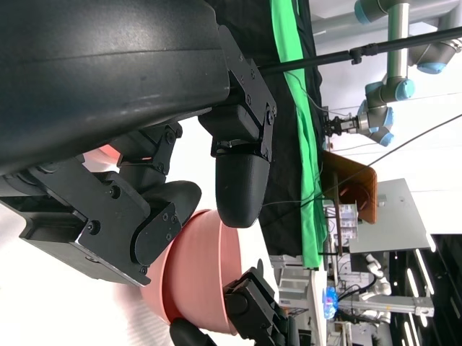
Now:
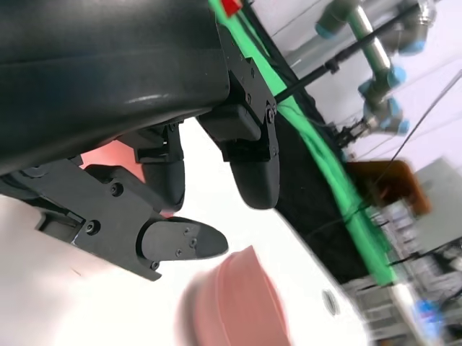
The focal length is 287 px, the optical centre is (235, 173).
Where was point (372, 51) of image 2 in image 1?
[396, 56]
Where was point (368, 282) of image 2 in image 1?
[297, 261]
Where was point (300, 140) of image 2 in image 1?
[294, 116]
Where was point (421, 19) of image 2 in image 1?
[454, 41]
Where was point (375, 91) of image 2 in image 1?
[379, 95]
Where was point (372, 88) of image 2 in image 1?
[379, 91]
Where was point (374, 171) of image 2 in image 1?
[345, 169]
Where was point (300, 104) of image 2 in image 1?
[307, 79]
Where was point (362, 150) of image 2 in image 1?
[342, 144]
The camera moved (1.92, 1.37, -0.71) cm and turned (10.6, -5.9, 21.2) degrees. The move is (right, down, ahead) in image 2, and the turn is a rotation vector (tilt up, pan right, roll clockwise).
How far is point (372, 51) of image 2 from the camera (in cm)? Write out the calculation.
In image 1: (396, 56)
Lens distortion: small
Corrected for the turn = (396, 56) rotated by (-10.6, 5.9, -21.2) degrees = (379, 55)
Parallax in x = 379 - 372 = 7 px, too small to triangulate
Estimated depth: about 124.3 cm
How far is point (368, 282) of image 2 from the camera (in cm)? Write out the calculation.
In image 1: (297, 261)
Lens distortion: small
Corrected for the turn = (297, 261) rotated by (-10.6, 5.9, -21.2) degrees = (375, 288)
Parallax in x = 375 - 368 = 7 px, too small to triangulate
Estimated depth: about 102.3 cm
